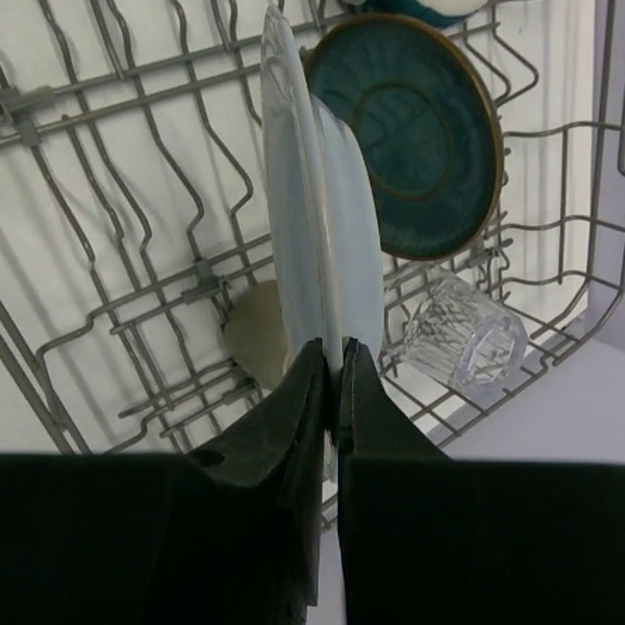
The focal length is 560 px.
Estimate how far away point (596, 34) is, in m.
0.478
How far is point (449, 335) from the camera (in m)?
0.392
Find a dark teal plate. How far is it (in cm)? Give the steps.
Location: (392, 76)
Endpoints: (365, 16), (468, 243)
Apparent size = sqrt((468 - 365)^2 + (243 - 16)^2) = 249 px
True size: about 12.9 cm
Distance from the camera = focal length * true size / apparent size = 560 * 12.9 / 249 = 29.0 cm
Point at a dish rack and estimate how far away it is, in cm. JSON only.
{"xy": [79, 182], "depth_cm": 28.6}
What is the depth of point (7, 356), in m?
0.298
